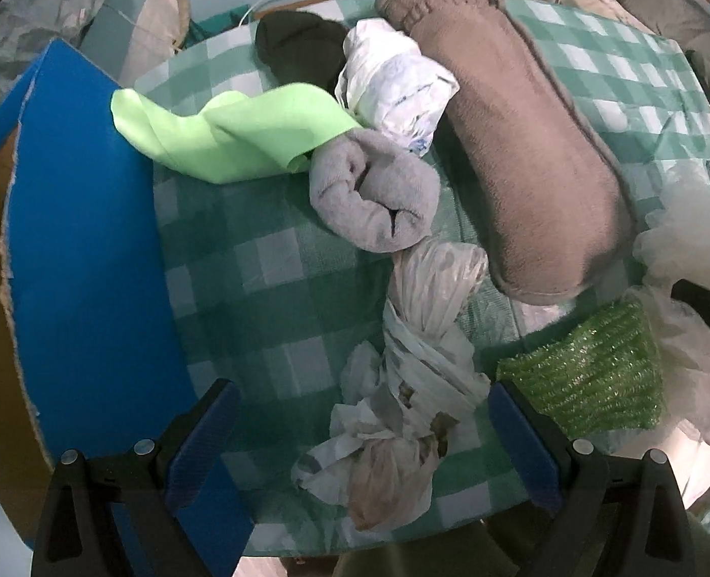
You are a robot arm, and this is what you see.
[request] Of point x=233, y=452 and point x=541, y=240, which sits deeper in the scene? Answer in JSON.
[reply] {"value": "point x=233, y=452"}
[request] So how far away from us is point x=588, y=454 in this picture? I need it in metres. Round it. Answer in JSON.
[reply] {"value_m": 0.06}
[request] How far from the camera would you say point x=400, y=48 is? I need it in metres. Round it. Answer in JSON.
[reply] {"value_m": 0.11}
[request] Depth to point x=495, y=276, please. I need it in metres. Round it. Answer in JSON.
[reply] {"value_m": 0.15}
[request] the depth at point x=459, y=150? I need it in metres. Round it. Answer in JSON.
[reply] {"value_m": 0.16}
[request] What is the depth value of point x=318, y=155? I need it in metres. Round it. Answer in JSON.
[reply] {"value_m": 0.12}
